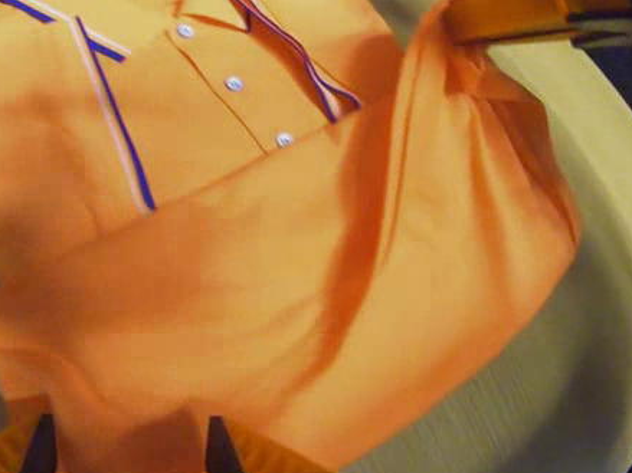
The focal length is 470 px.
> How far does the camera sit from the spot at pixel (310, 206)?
8.5 in
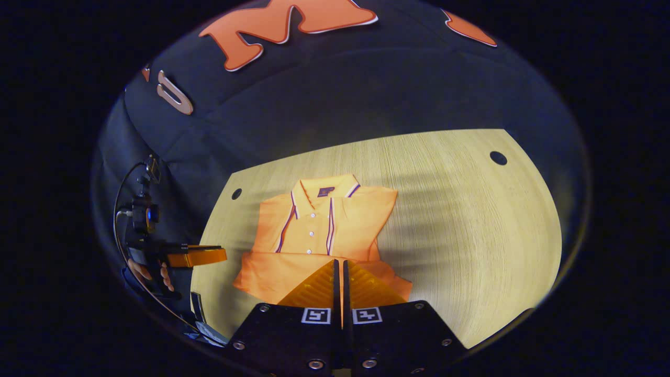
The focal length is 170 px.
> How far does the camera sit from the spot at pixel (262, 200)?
17.9 in
